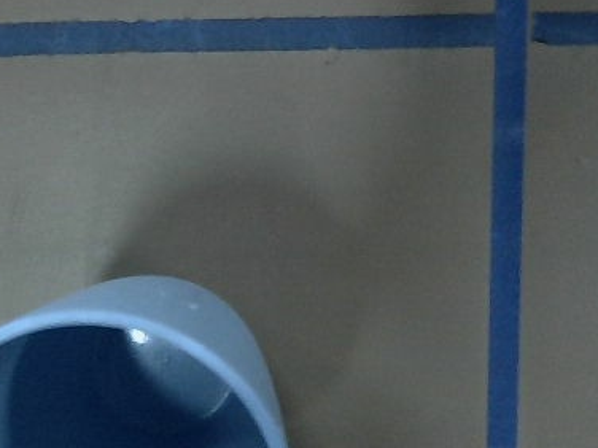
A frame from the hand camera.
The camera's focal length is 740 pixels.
Say the depth of the spot at (538, 421).
25 cm
Is the gap between the camera and the spot at (524, 270) smaller than 60 cm? Write 1 for yes and 0 for no.
1
What is the distance between the camera and the spot at (328, 135)?
24 cm
how far is the spot at (419, 391) from the spot at (42, 40) in real life
17 cm
If I'm looking through this camera, how far away is the spot at (91, 347)?
23 cm
How far away does the spot at (586, 312) sit from the point where this was shot?
25 cm
How far back from the lens is the spot at (419, 391)?
25 cm
